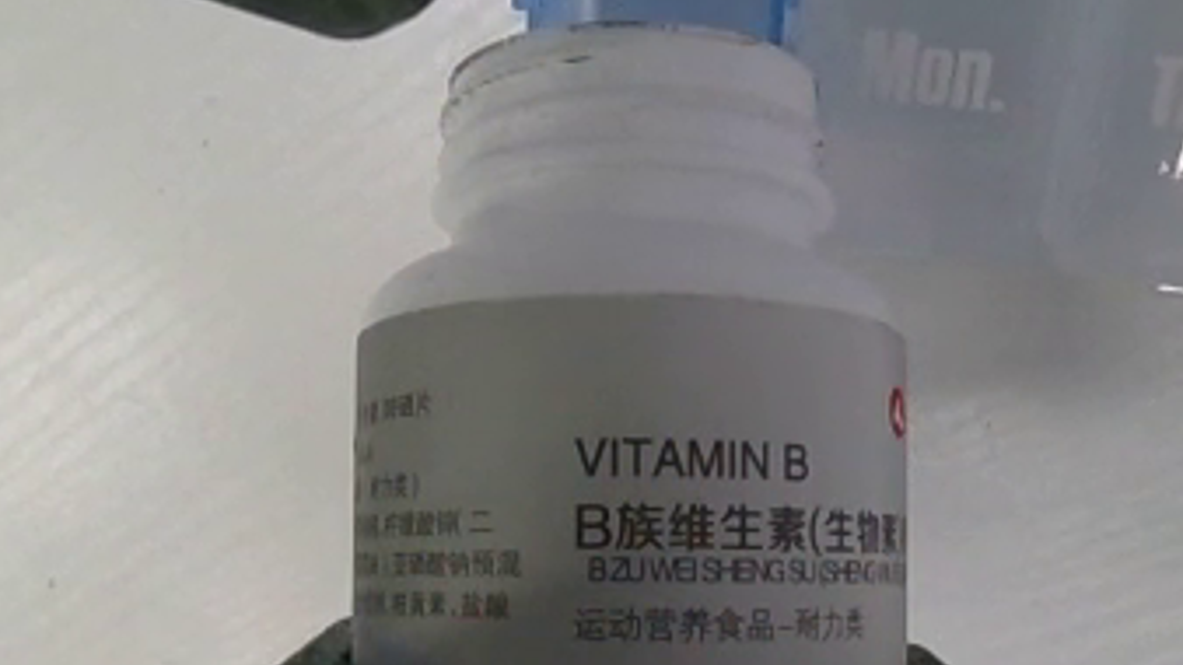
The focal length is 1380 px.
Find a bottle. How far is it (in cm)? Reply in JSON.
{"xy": [631, 407], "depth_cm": 10.3}
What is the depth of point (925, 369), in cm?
17.7
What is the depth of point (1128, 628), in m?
0.19
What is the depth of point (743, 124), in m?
0.11
